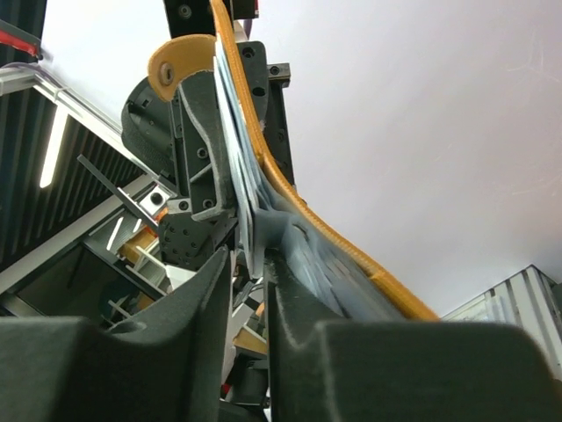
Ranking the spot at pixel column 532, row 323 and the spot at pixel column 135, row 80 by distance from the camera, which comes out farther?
The spot at pixel column 135, row 80

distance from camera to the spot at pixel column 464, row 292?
Approximately 68.2 cm

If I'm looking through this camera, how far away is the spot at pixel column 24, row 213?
Approximately 335.1 cm

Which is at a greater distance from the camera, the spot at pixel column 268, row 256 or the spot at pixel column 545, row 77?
The spot at pixel column 545, row 77

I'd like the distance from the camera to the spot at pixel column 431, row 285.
Approximately 69.5 cm

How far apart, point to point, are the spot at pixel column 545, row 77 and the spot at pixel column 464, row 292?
Approximately 36.7 cm

